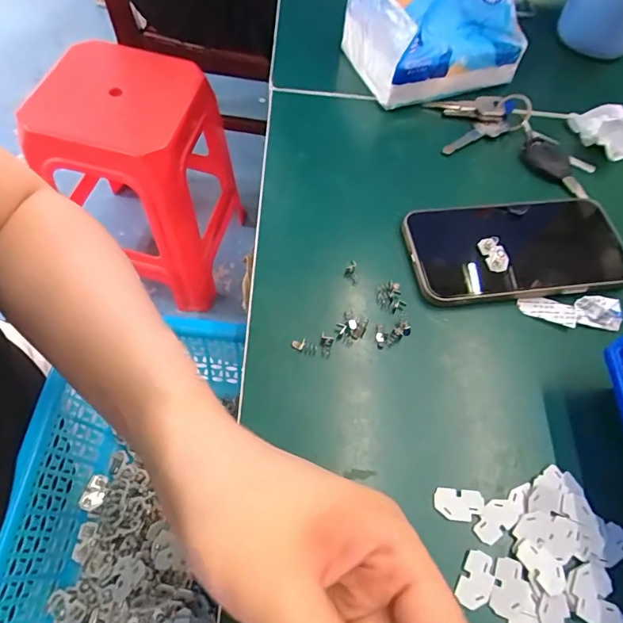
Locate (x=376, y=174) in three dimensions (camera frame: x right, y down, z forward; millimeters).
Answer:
(52, -110, 361)

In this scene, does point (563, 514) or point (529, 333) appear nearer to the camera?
point (563, 514)

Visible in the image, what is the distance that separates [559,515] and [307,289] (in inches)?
7.65

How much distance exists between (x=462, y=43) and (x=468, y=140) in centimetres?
7.7

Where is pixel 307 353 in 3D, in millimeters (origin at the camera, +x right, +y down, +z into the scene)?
(-2, 26, 281)

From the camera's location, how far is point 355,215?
340 millimetres

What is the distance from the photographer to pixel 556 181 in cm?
36.3

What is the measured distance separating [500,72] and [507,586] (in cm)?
39.4

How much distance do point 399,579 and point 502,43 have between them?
0.409 metres

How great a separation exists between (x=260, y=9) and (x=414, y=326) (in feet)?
2.760

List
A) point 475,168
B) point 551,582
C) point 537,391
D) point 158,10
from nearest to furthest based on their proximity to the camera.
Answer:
point 551,582 → point 537,391 → point 475,168 → point 158,10

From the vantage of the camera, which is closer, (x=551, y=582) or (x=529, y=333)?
(x=551, y=582)

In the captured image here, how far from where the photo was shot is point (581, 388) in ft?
0.942

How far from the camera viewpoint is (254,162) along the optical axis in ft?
4.107

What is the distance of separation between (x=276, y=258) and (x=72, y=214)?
13.1cm

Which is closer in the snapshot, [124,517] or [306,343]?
[306,343]

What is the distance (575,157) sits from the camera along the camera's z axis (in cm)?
38.3

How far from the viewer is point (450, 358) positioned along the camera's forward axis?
286 mm

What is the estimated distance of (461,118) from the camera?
0.397 m

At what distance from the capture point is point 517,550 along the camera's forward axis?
0.234 metres

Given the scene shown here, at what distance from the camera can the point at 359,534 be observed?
0.469ft

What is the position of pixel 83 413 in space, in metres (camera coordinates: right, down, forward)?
(-0.172, 0.077, 0.339)

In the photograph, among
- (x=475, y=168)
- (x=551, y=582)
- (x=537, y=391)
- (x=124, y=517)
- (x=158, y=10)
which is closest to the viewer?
(x=551, y=582)
